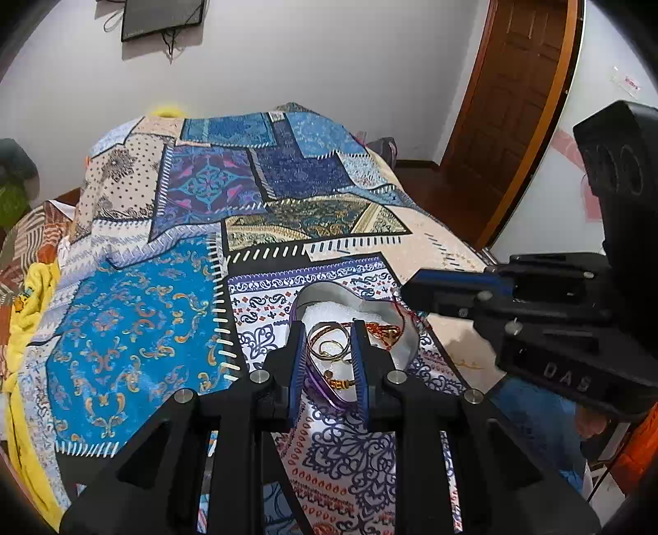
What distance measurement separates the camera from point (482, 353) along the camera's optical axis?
213 millimetres

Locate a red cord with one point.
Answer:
(401, 315)

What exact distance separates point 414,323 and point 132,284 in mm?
291

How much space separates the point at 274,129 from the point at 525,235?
1.14 meters

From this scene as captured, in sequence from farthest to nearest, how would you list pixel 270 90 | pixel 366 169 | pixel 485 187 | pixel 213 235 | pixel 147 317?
pixel 485 187 > pixel 270 90 > pixel 366 169 > pixel 213 235 > pixel 147 317

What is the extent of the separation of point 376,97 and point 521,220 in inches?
45.49

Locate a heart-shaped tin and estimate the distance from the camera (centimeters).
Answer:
(324, 290), 20.3 centimeters

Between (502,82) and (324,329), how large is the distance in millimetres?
2065

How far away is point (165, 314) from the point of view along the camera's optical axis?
0.645 ft

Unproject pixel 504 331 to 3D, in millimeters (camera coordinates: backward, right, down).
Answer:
(-73, 63, 24)

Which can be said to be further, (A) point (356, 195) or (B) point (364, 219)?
(A) point (356, 195)

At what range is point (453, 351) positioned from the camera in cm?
21.2

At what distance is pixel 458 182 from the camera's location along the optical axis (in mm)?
1809

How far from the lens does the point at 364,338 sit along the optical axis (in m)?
0.10

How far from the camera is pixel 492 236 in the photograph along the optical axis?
1094 millimetres

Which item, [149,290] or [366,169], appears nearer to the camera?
[149,290]

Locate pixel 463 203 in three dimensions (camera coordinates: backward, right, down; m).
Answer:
(-1.745, 1.045, -0.485)

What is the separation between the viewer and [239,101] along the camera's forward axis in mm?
1065

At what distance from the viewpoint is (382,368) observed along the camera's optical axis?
8.5 cm
